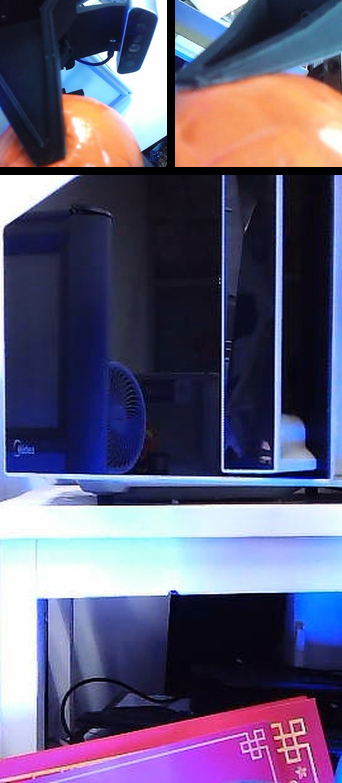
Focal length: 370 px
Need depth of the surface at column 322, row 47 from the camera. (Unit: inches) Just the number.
4.3
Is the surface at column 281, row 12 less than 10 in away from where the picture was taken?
Yes
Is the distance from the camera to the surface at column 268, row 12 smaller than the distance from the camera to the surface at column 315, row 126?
No
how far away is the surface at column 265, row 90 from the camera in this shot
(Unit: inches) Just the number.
3.4
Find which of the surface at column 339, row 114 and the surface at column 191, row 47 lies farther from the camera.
surface at column 191, row 47
